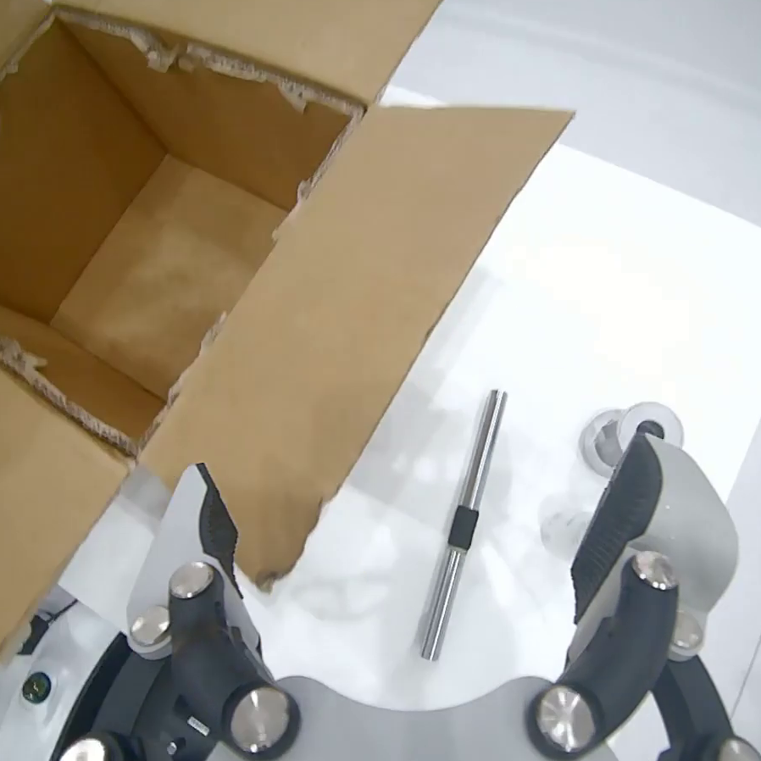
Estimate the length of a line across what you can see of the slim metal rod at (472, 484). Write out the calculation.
Real size ≈ 21.9 cm
Edge pixels: (425, 658), (499, 391)
Apparent size = √((499 - 425)² + (658 - 391)²) = 277 px
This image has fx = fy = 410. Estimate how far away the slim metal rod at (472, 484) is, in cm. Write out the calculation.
Distance from the camera = focal length · real size / apparent size = 410 · 21.9 / 277 = 32.4 cm
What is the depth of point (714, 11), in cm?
108.5
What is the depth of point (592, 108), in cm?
106.2
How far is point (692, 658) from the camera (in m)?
0.079
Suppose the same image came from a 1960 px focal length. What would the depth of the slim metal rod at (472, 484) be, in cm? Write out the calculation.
Distance from the camera = focal length · real size / apparent size = 1960 · 21.9 / 277 = 155.0 cm
